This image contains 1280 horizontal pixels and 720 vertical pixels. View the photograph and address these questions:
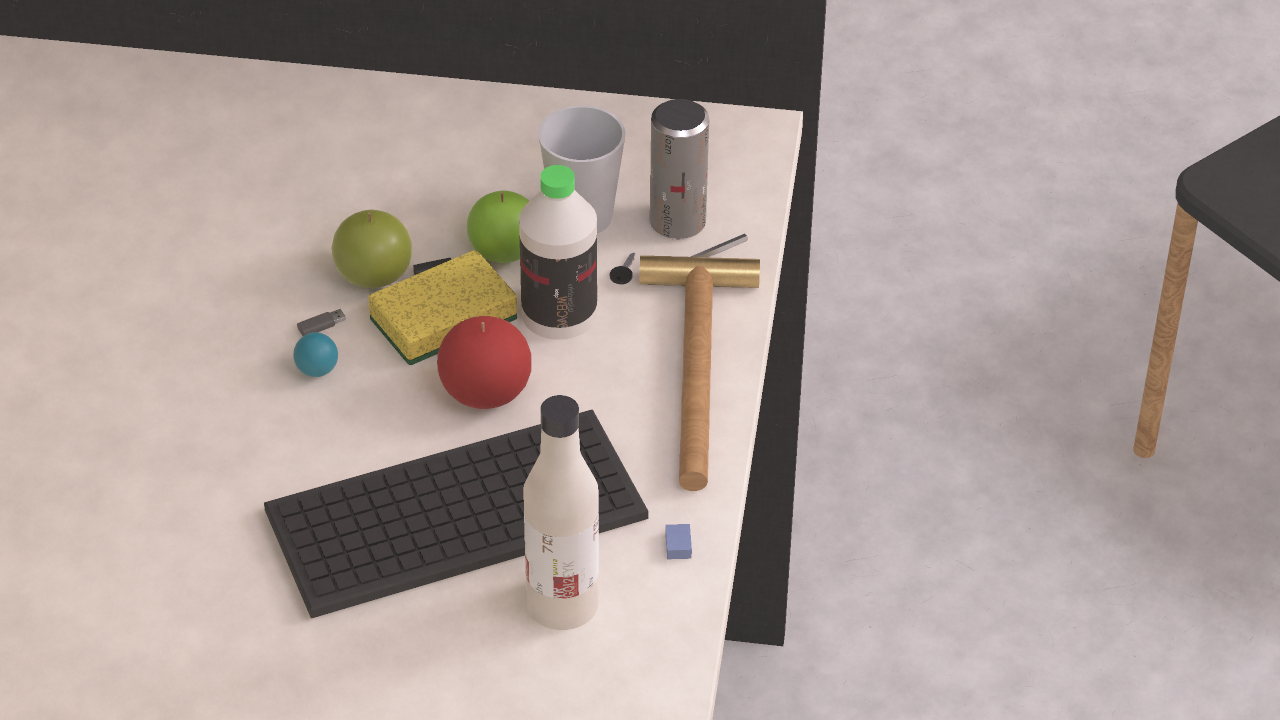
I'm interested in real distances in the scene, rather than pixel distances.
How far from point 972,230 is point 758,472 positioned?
87.2cm

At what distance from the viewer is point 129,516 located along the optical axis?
257.9cm

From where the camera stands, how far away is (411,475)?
2.593m

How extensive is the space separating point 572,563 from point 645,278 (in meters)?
0.416

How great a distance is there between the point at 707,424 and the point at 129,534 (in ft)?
1.658

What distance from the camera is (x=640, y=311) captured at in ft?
9.066

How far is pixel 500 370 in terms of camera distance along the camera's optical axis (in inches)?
103.27

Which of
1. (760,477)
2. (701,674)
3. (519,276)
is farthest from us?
(760,477)

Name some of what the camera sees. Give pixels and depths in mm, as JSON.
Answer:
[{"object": "hammer", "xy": [697, 344], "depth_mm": 2697}, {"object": "key", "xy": [622, 271], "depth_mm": 2796}]

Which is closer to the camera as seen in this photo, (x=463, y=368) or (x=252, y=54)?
(x=463, y=368)

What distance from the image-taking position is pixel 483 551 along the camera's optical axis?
2.536 meters

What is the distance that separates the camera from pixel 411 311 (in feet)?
8.913

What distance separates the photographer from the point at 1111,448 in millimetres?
3923

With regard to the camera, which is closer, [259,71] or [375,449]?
[375,449]

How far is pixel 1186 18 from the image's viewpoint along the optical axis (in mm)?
4558

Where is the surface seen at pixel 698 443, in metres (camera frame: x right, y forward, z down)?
(0.051, 2.611, 0.072)

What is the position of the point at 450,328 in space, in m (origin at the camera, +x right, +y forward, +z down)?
(-0.170, 2.709, -0.028)

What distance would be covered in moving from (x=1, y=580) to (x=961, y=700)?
1.450 metres
